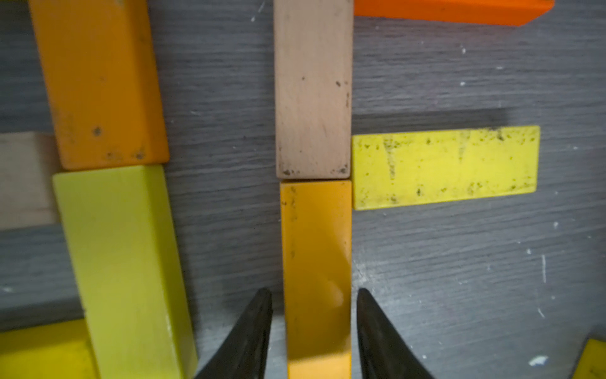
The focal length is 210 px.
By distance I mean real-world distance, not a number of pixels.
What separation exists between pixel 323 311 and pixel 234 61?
103 millimetres

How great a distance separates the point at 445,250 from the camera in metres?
0.113

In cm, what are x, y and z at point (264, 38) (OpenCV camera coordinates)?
(-1.9, -5.6, 8.8)

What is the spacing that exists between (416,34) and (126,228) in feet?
0.461

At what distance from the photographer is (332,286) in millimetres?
86

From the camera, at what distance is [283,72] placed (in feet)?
0.251

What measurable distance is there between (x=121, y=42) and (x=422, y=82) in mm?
120

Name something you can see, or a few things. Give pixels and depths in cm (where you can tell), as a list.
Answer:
- yellow block (444, 167): 9.1 cm
- tan block (313, 88): 7.9 cm
- orange block (316, 262): 8.4 cm
- red-orange block (452, 11)

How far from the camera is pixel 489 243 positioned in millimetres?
116

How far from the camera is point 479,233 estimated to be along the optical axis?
0.376ft

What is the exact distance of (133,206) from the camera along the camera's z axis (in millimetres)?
75

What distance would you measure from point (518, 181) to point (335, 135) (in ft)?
0.292

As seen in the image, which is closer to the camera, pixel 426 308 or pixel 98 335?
pixel 98 335

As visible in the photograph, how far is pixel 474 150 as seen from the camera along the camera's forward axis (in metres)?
0.093

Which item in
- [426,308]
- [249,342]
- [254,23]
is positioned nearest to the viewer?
[249,342]

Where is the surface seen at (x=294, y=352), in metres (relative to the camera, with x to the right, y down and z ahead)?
(-0.006, 0.066, 0.087)

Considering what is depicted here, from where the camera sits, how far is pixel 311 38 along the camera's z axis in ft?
0.252

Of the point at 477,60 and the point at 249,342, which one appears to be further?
the point at 477,60
